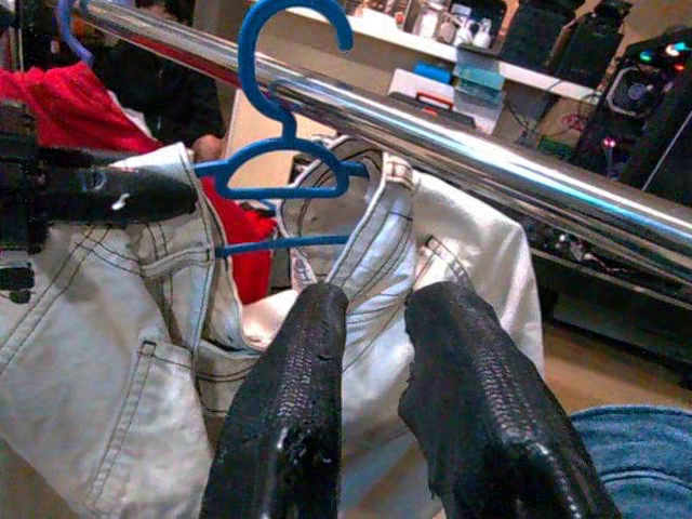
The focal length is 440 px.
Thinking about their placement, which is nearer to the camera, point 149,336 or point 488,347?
point 488,347

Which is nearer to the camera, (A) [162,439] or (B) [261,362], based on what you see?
(B) [261,362]

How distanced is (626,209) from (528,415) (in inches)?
3.39

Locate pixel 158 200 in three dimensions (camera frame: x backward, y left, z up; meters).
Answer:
(-0.214, 0.092, 0.025)

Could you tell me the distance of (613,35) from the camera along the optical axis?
1.13 metres

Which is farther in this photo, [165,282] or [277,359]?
[165,282]

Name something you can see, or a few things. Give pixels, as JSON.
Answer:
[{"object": "thin blue plastic hanger", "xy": [288, 131]}]

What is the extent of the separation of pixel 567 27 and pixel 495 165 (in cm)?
131.9

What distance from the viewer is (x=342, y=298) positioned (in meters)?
0.10

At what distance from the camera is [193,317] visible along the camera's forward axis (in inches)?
9.68

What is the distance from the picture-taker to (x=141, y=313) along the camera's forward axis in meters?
0.23

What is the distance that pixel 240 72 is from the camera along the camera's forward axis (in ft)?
0.61

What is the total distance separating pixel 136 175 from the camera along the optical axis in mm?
208

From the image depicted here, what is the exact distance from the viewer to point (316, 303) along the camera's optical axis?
0.09m

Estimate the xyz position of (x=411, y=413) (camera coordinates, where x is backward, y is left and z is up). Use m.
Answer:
(-0.093, -0.014, -0.034)

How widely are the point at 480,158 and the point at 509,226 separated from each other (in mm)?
121

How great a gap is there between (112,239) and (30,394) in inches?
3.36

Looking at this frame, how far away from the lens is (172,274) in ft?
0.79
